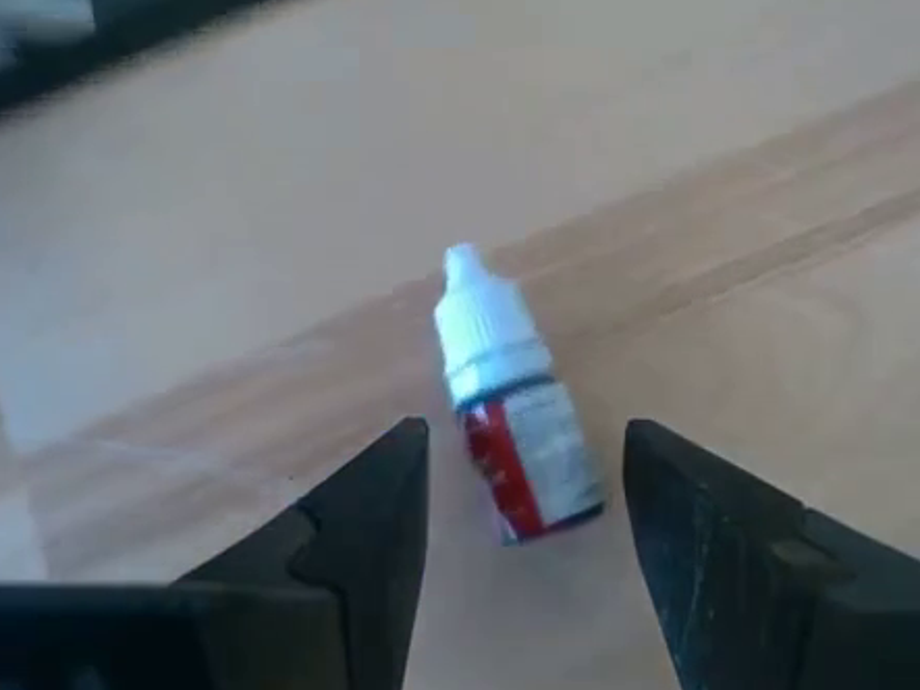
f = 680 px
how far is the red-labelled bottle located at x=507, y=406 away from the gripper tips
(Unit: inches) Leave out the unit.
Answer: 0.5
